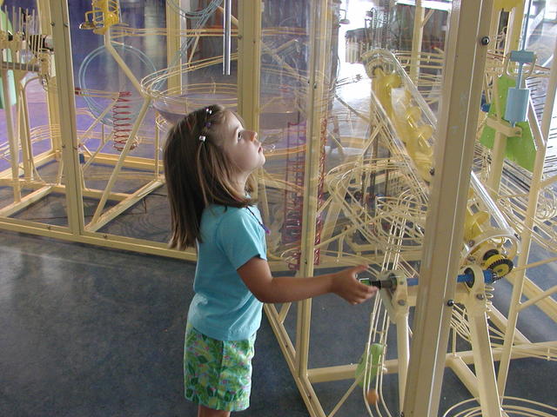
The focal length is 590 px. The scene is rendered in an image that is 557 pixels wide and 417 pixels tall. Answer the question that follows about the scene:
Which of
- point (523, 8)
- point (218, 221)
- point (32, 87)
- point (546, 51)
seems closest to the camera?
point (218, 221)

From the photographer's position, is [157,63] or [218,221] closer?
[218,221]

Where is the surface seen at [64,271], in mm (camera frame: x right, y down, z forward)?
(-881, 260, 2449)

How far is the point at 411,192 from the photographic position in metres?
1.06

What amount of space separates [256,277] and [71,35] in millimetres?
1825

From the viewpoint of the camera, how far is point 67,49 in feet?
7.95

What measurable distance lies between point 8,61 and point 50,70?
0.67ft

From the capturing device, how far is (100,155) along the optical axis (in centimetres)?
361

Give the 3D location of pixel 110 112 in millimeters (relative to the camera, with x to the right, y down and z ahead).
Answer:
(-775, -445, 2750)

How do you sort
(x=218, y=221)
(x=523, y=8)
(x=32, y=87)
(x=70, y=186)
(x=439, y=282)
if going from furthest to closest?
(x=32, y=87) → (x=70, y=186) → (x=523, y=8) → (x=218, y=221) → (x=439, y=282)

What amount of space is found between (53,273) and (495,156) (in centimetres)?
179

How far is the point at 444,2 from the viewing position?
0.84 m

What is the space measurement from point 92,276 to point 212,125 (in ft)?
4.84

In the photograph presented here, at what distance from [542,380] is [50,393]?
1.47m

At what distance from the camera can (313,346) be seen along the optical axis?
166 centimetres

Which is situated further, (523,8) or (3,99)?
(3,99)

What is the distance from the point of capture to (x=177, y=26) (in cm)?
264

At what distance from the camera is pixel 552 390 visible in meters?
1.78

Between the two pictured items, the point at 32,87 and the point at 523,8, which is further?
the point at 32,87

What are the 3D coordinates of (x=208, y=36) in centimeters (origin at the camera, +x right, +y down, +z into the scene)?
(-29, -72, 250)

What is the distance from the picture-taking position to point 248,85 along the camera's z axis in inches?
86.0

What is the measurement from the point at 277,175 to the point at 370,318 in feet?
2.83

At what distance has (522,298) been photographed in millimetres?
2381
